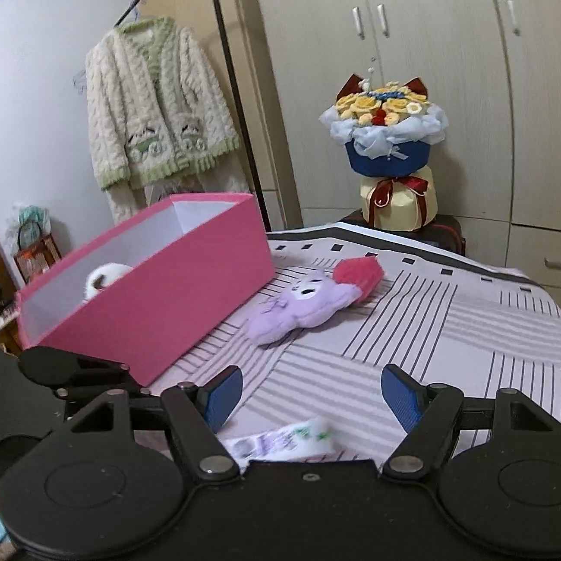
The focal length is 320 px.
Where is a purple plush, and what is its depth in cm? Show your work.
Location: (308, 302)
Endpoints: (250, 340), (337, 283)
Span in pixels = sqrt((337 - 250)^2 + (340 - 283)^2) = 104 px
Actual span: about 9.7 cm
Depth = focal length * actual span / span in pixels = 320 * 9.7 / 104 = 29.8 cm
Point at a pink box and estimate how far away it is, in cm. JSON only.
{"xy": [198, 254], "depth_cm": 30.5}
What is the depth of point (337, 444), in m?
0.214
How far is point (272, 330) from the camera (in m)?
0.293
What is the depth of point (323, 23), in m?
0.679
